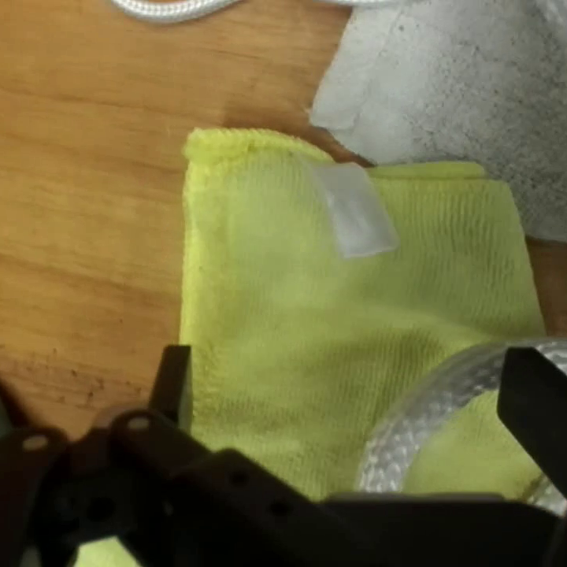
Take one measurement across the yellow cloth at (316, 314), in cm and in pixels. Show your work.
Physical size ≈ 11.8 cm
Endpoints: (182, 311), (541, 320)
Size in pixels = √((541 - 182)² + (320 - 311)²) = 359 px
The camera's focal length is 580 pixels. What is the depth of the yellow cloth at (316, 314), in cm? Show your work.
Distance = focal length · physical size / size in pixels = 580 · 11.8 / 359 = 19.1 cm
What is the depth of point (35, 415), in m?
0.270
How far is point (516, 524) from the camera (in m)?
0.090
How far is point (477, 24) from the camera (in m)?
0.167
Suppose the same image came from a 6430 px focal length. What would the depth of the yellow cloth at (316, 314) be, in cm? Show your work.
Distance = focal length · physical size / size in pixels = 6430 · 11.8 / 359 = 211.3 cm
